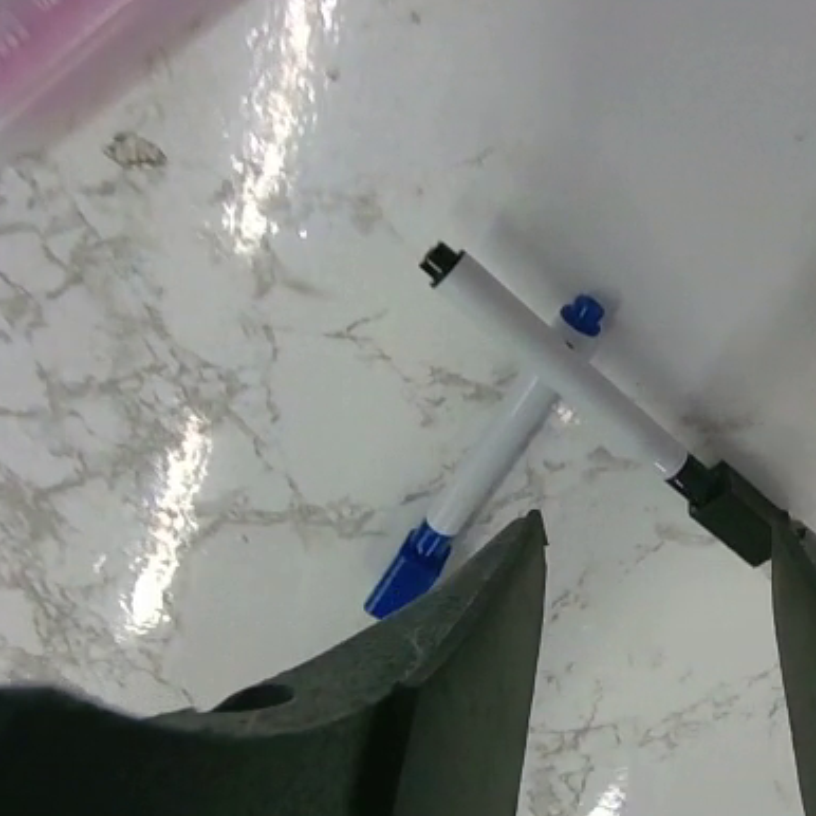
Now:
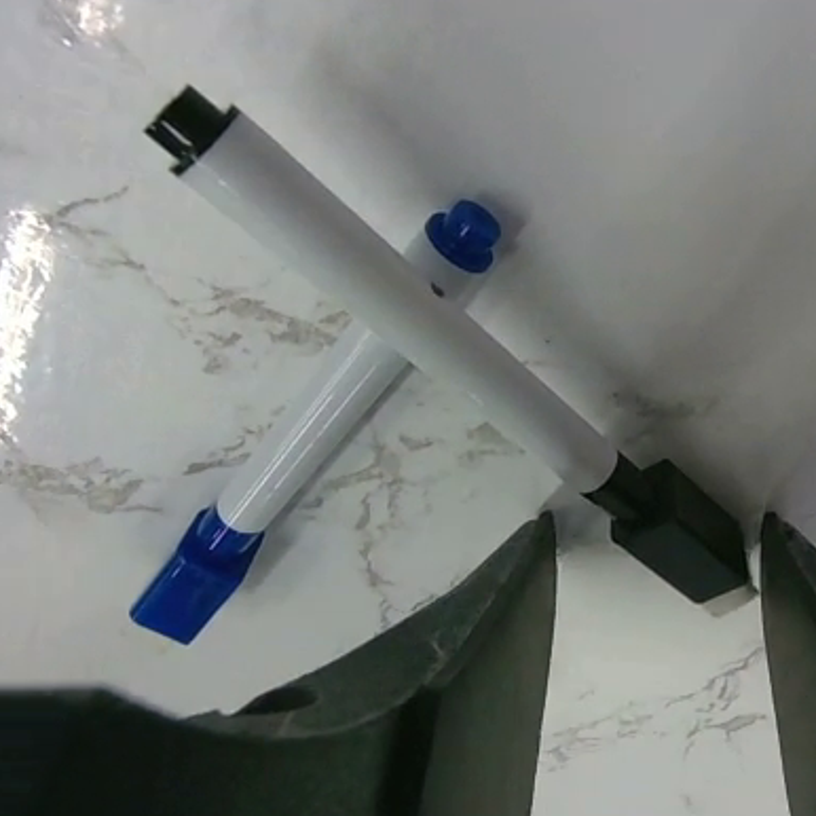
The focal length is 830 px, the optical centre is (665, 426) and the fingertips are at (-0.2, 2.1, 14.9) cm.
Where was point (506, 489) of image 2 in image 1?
[615, 498]
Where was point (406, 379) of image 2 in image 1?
[547, 420]
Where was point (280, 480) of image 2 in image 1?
[463, 501]
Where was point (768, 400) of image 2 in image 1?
[786, 412]
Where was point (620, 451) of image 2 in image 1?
[692, 455]
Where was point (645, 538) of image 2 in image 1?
[711, 511]
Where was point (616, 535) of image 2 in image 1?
[694, 518]
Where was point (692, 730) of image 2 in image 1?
[772, 709]
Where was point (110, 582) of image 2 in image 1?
[349, 589]
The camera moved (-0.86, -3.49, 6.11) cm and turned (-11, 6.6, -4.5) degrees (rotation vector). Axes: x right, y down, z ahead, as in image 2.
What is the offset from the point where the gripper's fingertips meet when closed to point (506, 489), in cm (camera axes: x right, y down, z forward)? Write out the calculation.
Same point in image 1: (615, 498)
Lens distortion: small
With the camera's turn undone = (615, 498) rotated by (11, -6.6, 4.5) degrees = (518, 330)
Disparity in y = 330 - 489 = -159 px
Pixels from centre = 330 - 426 = -96 px
Depth = (focal length * move down - pixels from centre * move ahead) / disparity = (830 * (-3.49) - (-96) * 6.11) / (-159) = (-2896.7 - (-586.56)) / (-159) = -2310.14 / (-159) = 14.5 cm
Right of the camera = (x - centre x) * depth / focal length = (506 - 665) * 14.5 / 830 = -2.8 cm
Down from the camera = (y - centre y) * depth / focal length = (489 - 426) * 14.5 / 830 = 1.1 cm
Offset = (right, down, depth) - fingertips = (-2.8, 1.1, 14.5) - (-0.2, 2.1, 14.9) = (-2.6, -1.0, -0.4) cm
Between the fingers? maybe
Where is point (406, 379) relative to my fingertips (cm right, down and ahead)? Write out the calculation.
Same point in image 1: (547, 420)
Lens distortion: small
With the camera's turn undone = (547, 420) rotated by (11, -6.6, 4.5) degrees = (451, 243)
Disparity in y = 243 - 379 = -136 px
Pixels from centre = 243 - 426 = -183 px
Depth = (focal length * move down - pixels from centre * move ahead) / disparity = (830 * (-3.49) - (-183) * 6.11) / (-136) = (-2896.7 - (-1118.13)) / (-136) = -1778.57 / (-136) = 13.1 cm
Right of the camera = (x - centre x) * depth / focal length = (406 - 665) * 13.1 / 830 = -4.1 cm
Down from the camera = (y - centre y) * depth / focal length = (379 - 426) * 13.1 / 830 = -0.7 cm
Offset = (right, down, depth) - fingertips = (-4.1, -0.7, 13.1) - (-0.2, 2.1, 14.9) = (-3.9, -2.8, -1.8) cm
Between the fingers? no
